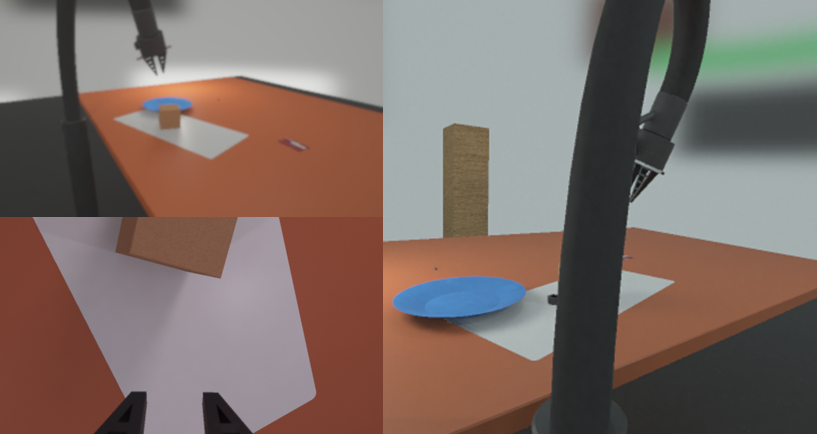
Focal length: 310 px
[request] For this image, determine the depth of the box at <182, 217>. Report lengths in centimeters.
[reply] ~22.5 centimeters
[request] Depth reading at the surface at <51, 408>, in centimeters?
[reply] ~29.5 centimeters
[request] Quick one: depth of the surface at <97, 328>, in centimeters?
[reply] ~29.4 centimeters
[request] How far away does the surface at <26, 304> sit from the point where this was shot, in centimeters?
[reply] ~26.7 centimeters
[request] What distance separates the surface at <149, 327> from the camera, in centimeters?
[reply] ~31.3 centimeters
